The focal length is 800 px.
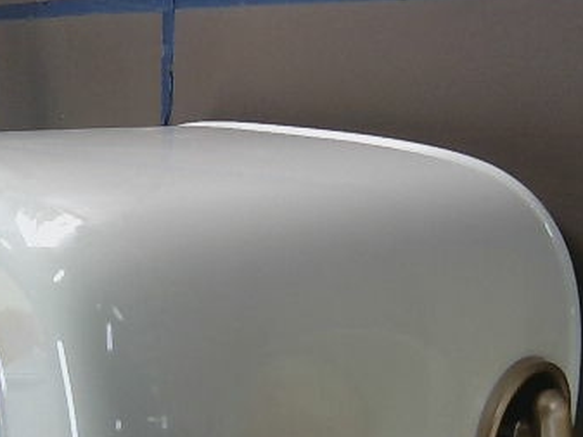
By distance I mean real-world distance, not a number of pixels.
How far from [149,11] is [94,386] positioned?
0.971 feet

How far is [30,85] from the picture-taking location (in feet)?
1.719

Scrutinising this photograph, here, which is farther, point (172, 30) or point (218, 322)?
point (172, 30)

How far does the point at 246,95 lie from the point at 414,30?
3.82 inches

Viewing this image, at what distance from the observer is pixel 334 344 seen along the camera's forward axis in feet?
0.567

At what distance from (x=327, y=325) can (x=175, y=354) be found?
37mm

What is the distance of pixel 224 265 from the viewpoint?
16.3cm

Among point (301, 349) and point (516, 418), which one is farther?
point (516, 418)

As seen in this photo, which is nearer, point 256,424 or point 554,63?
point 256,424

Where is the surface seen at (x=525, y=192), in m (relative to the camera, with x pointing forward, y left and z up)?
(0.238, -0.069, 0.008)

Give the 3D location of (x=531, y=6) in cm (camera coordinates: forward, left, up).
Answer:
(24.6, -7.2, 6.4)

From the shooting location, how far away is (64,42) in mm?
481

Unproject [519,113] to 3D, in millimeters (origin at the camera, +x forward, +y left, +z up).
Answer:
(252, -71, 33)

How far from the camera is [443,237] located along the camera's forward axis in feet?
0.671

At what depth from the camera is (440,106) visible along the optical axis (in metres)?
0.275

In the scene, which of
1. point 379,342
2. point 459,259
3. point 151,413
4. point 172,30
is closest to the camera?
point 151,413

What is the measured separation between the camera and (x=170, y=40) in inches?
15.56

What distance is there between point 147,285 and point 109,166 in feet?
0.191

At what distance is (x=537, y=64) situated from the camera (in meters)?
0.246

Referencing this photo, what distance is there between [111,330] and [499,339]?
0.105 m

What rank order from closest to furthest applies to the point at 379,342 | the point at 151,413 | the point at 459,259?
the point at 151,413 < the point at 379,342 < the point at 459,259

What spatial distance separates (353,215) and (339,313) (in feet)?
0.094

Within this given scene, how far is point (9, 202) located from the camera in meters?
0.173
